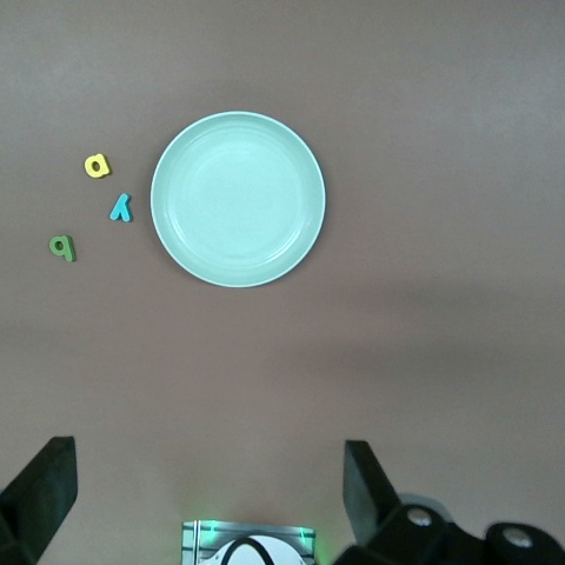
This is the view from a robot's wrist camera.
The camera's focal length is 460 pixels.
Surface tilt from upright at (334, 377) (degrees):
90°
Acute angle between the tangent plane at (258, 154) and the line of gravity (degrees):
86°
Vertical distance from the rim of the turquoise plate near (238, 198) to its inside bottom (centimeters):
2.1 cm
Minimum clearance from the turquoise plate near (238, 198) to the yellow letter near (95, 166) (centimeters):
5.7 cm
